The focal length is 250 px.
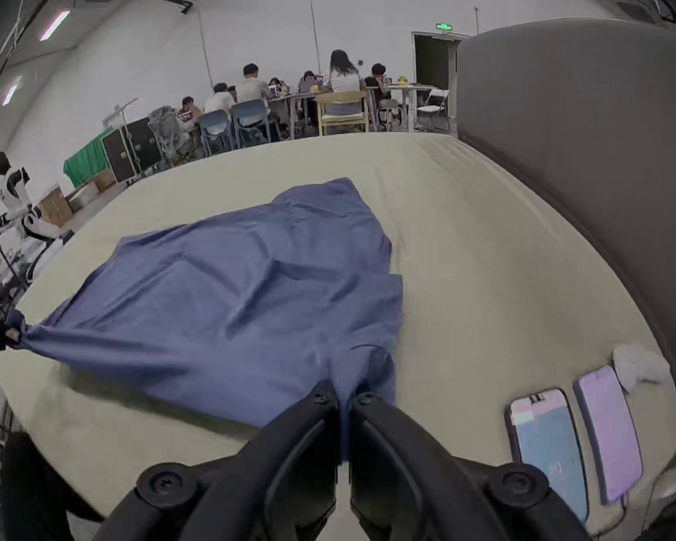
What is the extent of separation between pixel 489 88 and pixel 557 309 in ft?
2.837

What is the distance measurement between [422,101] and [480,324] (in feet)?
16.147

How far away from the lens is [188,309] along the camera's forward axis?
0.308 m

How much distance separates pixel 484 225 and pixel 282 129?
3676 millimetres

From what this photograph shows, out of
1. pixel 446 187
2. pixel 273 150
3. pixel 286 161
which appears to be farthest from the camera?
pixel 273 150

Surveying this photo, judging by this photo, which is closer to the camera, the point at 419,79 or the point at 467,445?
the point at 467,445

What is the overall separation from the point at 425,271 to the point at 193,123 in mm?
4494

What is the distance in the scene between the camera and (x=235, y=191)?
2.248 ft

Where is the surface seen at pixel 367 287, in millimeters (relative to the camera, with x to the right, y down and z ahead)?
(37, 20, 306)

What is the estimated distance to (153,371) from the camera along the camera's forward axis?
0.211 metres

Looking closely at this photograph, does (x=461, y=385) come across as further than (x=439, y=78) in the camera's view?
No

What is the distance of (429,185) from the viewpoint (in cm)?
57.6

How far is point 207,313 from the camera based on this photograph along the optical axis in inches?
11.67

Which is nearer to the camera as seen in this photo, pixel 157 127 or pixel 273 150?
pixel 273 150

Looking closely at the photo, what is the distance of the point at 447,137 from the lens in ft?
3.364

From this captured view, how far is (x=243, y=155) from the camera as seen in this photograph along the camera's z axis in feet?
3.595

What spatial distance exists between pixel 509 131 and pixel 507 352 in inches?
29.75

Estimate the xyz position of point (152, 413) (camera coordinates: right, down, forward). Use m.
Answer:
(-0.217, 0.163, 0.205)

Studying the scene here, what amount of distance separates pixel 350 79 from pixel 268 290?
2.785 meters

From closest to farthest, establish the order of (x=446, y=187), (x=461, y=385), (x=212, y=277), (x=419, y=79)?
(x=461, y=385)
(x=212, y=277)
(x=446, y=187)
(x=419, y=79)

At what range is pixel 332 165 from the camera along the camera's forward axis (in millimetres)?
751

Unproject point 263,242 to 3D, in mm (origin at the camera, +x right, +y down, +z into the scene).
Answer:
(-122, -46, 397)

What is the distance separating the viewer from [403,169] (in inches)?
26.32
